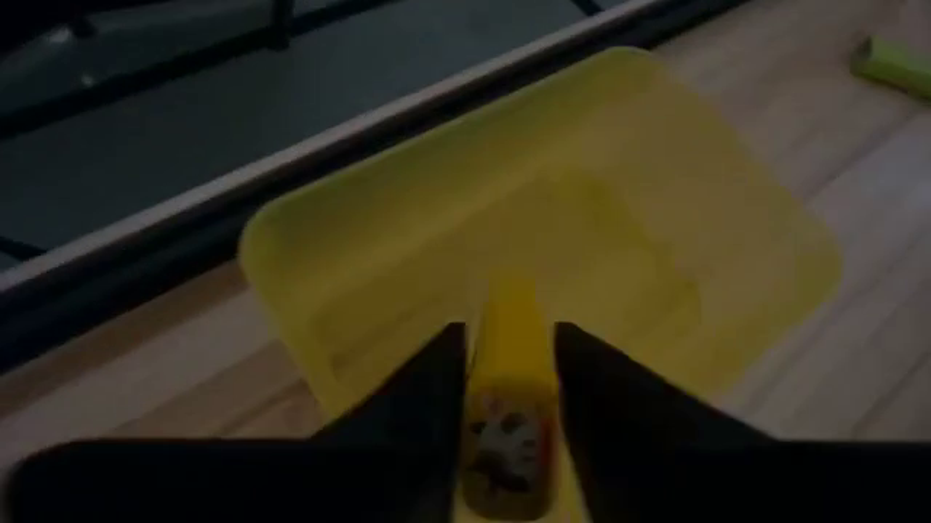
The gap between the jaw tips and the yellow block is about three centimetres.
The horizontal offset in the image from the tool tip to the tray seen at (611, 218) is six centimetres to the right.
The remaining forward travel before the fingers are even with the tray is thirteen centimetres.
